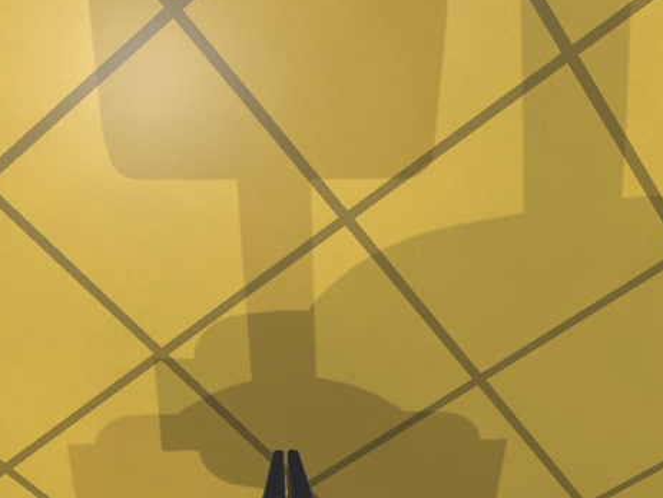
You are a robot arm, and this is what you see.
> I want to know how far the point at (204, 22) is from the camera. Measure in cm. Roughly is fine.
10 centimeters
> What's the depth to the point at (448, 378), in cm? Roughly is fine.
14 centimeters
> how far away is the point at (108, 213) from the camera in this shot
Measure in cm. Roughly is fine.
11 centimeters
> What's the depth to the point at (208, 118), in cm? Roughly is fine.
11 centimeters
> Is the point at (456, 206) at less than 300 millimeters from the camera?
yes
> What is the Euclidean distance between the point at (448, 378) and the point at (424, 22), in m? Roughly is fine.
0.08 meters
